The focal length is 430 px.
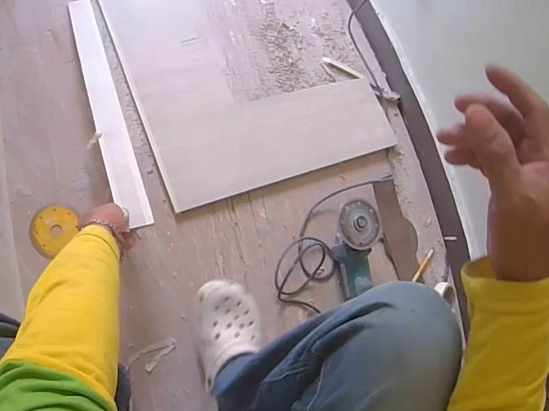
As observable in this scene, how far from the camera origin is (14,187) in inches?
27.11

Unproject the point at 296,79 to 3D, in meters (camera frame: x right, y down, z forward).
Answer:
(0.060, -0.290, 0.963)

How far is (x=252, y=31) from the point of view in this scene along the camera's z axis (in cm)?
97.1

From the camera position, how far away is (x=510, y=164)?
23.5 centimetres

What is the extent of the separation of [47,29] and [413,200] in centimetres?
92.4

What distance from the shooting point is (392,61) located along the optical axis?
3.390 ft

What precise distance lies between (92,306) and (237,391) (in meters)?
0.311

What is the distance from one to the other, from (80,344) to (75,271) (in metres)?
0.115

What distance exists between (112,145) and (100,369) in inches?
18.06

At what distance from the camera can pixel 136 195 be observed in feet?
2.101

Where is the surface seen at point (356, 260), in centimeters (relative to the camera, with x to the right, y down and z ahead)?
(15.8, 10.2, 80.5)

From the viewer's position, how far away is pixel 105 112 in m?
0.694

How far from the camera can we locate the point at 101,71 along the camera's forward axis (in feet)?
2.428

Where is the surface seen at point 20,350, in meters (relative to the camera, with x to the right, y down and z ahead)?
(-0.193, 0.114, 0.276)

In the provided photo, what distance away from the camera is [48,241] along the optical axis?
0.688 meters

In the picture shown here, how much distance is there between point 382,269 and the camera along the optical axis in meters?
0.897

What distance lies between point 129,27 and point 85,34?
0.106 metres
